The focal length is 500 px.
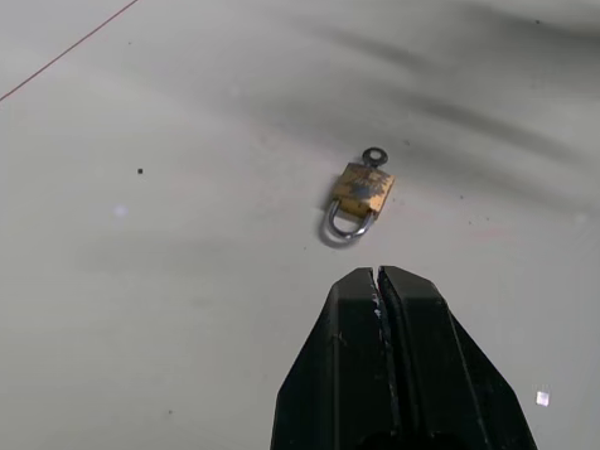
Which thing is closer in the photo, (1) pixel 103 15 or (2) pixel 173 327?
(2) pixel 173 327

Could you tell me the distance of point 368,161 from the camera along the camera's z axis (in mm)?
233

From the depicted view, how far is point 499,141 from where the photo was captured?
247 millimetres

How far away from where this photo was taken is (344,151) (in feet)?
0.781

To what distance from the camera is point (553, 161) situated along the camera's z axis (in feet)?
0.785

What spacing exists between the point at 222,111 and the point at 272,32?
0.248 ft

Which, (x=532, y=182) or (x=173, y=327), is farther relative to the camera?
(x=532, y=182)

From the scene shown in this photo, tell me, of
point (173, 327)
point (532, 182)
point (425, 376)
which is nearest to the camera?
point (425, 376)

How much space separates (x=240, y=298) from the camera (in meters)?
0.190

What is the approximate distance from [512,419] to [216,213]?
168 mm

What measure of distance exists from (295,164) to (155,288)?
0.084 metres

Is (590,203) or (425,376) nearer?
(425,376)

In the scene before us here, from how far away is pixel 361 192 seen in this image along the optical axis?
8.47 inches

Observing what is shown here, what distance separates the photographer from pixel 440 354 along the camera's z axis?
0.216 feet

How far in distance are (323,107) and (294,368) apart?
204 millimetres

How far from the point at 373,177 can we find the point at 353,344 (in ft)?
0.524

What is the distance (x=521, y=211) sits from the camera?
0.720ft

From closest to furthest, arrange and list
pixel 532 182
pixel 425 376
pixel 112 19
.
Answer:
pixel 425 376
pixel 532 182
pixel 112 19

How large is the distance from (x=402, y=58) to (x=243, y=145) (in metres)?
0.113

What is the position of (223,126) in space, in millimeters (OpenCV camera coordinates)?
(-37, -47, 247)

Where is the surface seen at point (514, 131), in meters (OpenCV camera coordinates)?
(0.110, -0.048, 0.252)

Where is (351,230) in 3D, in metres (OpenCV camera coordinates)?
(0.021, 0.002, 0.211)

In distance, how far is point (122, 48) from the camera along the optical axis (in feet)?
0.936
